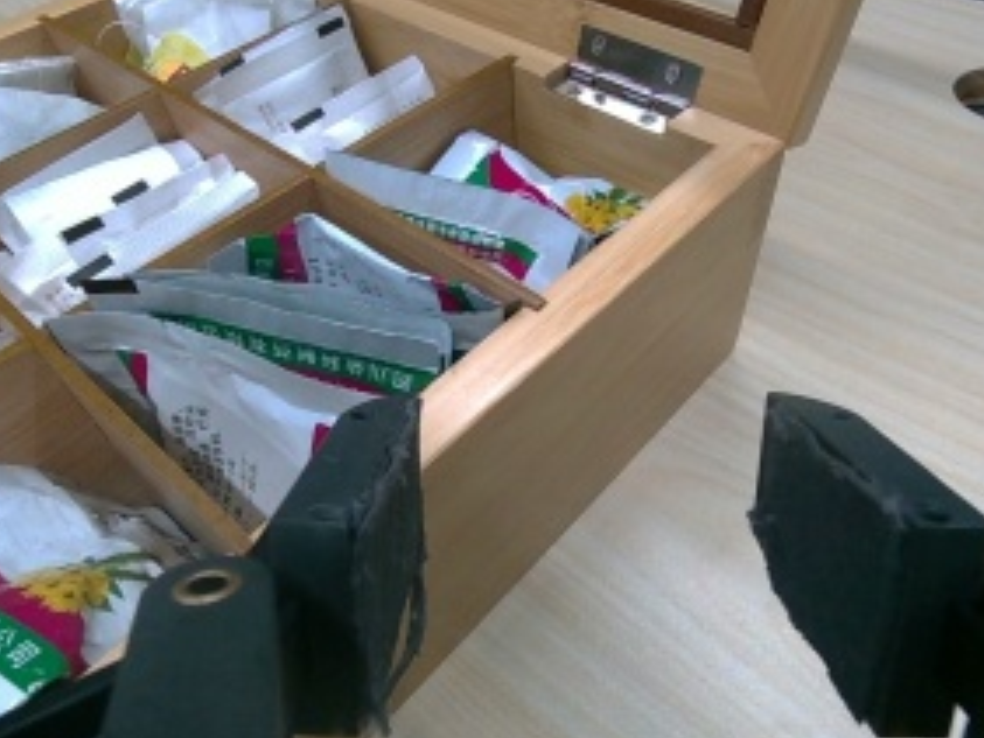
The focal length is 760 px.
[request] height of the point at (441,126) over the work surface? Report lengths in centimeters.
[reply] about 7.0 cm
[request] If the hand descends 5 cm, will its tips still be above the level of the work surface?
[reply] yes
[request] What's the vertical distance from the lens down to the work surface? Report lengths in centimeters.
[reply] about 18.0 cm
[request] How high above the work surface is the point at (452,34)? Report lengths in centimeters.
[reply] about 7.5 cm
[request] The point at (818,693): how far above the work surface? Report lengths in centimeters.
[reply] about 0.0 cm
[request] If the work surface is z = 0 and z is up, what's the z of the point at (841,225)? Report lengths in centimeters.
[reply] about 0.0 cm
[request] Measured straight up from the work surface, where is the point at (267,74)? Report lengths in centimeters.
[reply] about 6.9 cm
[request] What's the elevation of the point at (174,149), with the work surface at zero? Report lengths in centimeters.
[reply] about 6.2 cm
